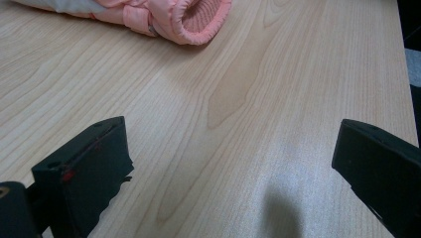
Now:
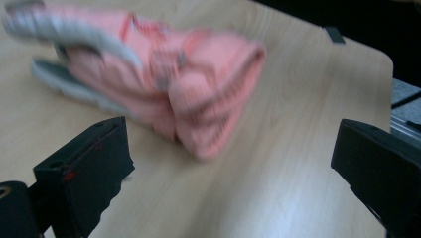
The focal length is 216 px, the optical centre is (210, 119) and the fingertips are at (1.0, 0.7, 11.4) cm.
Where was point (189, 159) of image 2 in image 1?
[177, 48]
